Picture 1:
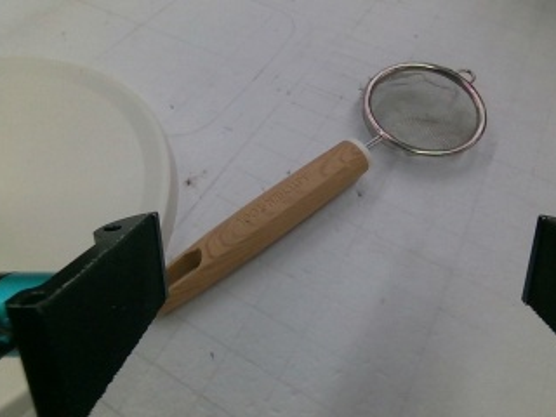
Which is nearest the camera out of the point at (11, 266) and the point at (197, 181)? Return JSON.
{"value": "point at (11, 266)"}
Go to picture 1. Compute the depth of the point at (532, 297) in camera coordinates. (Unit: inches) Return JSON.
{"value_in": 3.5}
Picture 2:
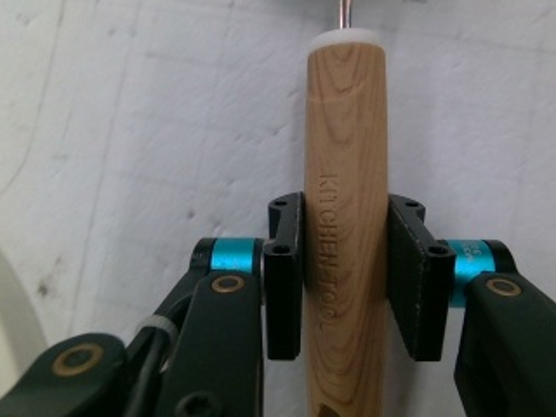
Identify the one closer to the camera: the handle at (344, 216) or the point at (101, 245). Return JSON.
{"value": "handle at (344, 216)"}
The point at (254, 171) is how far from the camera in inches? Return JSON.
{"value_in": 4.5}
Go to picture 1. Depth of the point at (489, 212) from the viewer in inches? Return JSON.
{"value_in": 7.4}
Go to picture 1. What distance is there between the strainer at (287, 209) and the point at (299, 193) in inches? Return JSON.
{"value_in": 0.4}
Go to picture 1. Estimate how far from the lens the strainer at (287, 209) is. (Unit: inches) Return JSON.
{"value_in": 6.8}
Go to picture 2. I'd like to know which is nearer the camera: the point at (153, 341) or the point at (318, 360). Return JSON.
{"value": "point at (153, 341)"}
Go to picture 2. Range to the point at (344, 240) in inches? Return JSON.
{"value_in": 3.2}
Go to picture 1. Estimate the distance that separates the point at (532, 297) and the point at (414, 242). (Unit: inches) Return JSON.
{"value_in": 3.6}
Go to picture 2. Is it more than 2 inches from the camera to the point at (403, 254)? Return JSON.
{"value": true}
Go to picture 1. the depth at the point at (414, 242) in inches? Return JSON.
{"value_in": 7.1}
